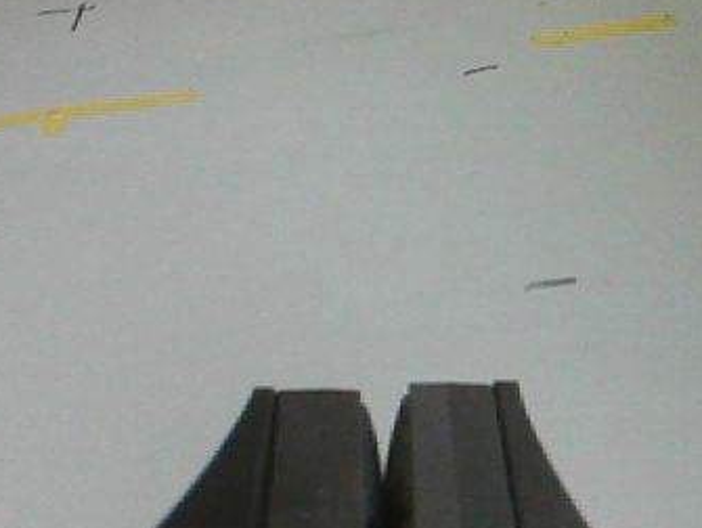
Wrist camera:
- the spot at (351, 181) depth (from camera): 1.651 meters
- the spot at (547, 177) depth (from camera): 1.611 meters
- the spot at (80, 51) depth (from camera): 2.088 meters
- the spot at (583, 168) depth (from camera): 1.617 meters
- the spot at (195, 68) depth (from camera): 1.997 meters
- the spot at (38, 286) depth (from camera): 1.526 meters
